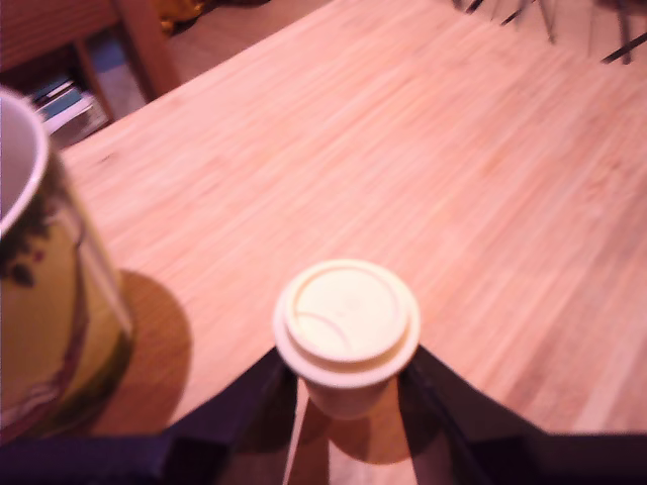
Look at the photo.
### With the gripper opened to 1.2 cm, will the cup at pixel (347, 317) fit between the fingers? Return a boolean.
false

